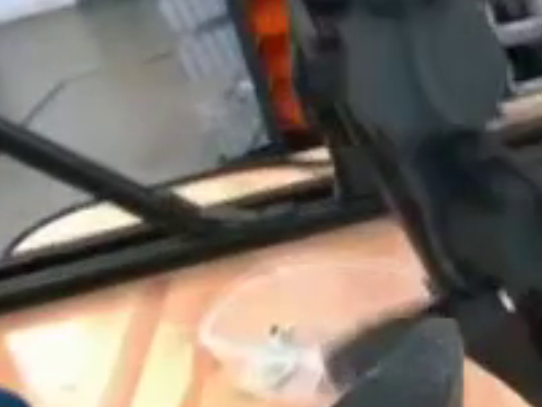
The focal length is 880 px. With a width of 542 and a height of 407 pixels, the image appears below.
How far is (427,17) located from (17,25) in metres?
5.744

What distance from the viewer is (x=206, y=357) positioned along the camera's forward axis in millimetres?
606

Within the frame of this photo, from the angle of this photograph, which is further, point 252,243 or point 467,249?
point 252,243

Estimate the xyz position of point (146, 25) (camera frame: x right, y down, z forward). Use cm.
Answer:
(-65.9, -98.6, 503.3)

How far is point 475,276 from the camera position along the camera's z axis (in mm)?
383

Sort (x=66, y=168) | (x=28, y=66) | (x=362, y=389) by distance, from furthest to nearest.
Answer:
(x=28, y=66)
(x=66, y=168)
(x=362, y=389)

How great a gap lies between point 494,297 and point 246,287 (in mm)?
230

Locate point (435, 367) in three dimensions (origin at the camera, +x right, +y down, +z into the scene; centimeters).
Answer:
(1.7, 1.7, 8.7)

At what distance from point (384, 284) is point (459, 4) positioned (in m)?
0.297

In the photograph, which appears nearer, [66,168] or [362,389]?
[362,389]

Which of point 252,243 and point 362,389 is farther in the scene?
point 252,243

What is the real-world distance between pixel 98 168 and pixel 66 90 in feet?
12.702

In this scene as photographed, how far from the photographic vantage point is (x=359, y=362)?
14.88 inches

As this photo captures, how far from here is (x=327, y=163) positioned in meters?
0.815

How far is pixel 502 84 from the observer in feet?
1.094

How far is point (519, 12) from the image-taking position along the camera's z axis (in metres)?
2.174

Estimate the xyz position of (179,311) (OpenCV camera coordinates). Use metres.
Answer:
(-0.065, 0.080, 0.672)

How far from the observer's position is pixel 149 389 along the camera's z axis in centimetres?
59.1

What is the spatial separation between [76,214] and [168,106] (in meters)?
2.875

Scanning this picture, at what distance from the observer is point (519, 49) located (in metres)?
2.187

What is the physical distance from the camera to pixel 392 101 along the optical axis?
0.338 metres

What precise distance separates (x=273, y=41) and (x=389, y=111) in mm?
2409

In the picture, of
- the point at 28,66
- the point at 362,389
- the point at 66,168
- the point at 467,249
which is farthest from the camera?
the point at 28,66
